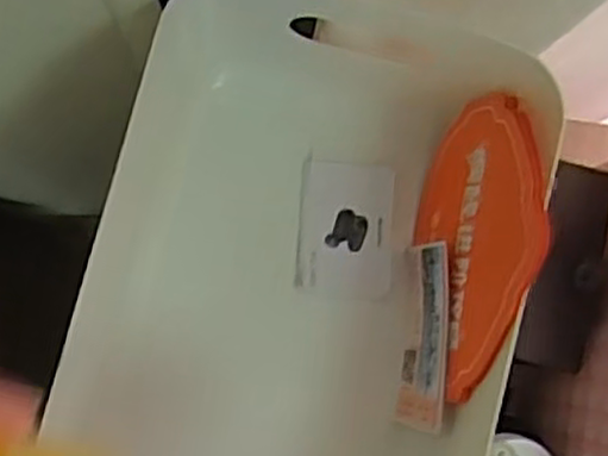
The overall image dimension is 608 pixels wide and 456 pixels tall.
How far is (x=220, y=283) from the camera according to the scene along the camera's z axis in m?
0.496

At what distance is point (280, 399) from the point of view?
488 millimetres

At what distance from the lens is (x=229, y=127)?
0.497m

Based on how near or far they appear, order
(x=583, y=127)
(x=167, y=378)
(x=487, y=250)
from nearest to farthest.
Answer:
(x=487, y=250)
(x=167, y=378)
(x=583, y=127)

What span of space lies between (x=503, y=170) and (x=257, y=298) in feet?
0.527

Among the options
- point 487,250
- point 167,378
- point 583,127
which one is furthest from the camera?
point 583,127

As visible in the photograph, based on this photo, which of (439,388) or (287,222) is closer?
(439,388)

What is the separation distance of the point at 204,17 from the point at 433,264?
0.191 m

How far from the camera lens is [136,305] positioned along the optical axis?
478mm

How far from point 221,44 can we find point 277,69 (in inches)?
1.43

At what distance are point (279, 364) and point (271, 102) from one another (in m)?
0.154

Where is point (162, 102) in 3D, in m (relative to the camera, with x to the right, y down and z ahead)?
(-0.081, -0.071, 0.476)

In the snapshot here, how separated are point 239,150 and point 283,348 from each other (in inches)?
4.69

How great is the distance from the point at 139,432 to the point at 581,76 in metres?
0.304

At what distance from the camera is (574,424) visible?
0.439 metres

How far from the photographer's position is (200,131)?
0.492 m

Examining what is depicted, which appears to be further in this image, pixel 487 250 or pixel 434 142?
pixel 434 142

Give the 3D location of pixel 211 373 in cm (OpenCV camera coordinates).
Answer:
(-5.3, 8.4, 48.5)

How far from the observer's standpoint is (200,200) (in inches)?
19.45

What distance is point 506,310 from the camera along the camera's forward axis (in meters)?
0.403

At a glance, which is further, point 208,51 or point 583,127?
point 583,127

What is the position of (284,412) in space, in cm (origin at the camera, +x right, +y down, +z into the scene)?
(-1.1, 10.6, 48.6)

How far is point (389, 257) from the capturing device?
1.660 feet
